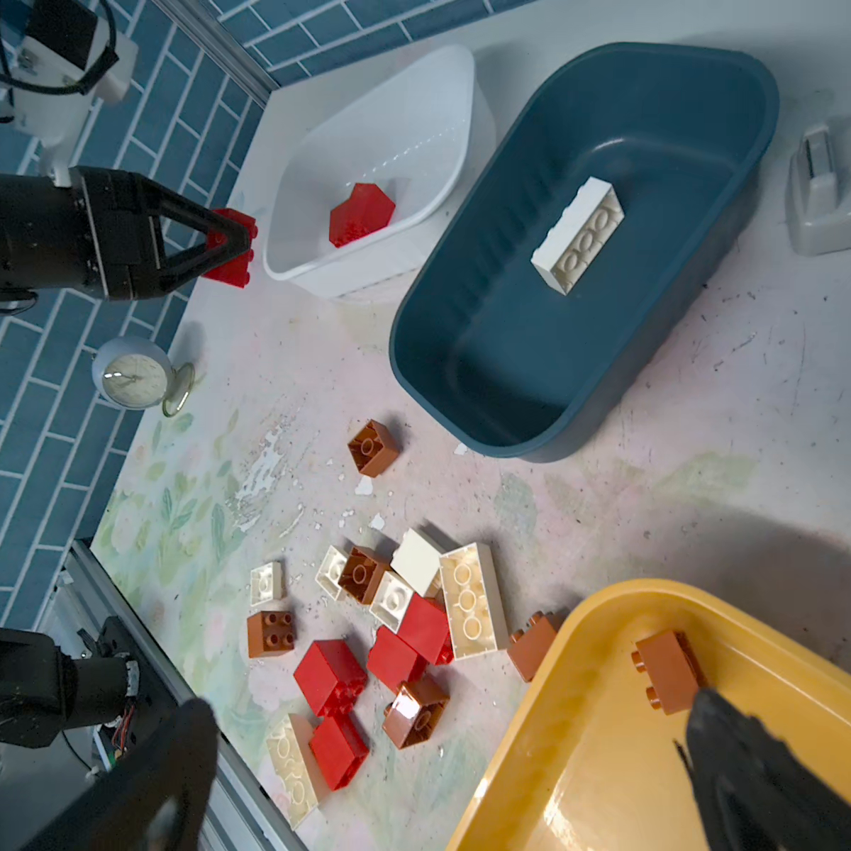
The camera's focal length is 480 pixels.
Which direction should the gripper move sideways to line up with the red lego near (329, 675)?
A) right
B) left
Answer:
B)
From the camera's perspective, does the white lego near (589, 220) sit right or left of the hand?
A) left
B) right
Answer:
B)
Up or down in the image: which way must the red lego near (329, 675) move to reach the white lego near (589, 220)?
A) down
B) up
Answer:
B)
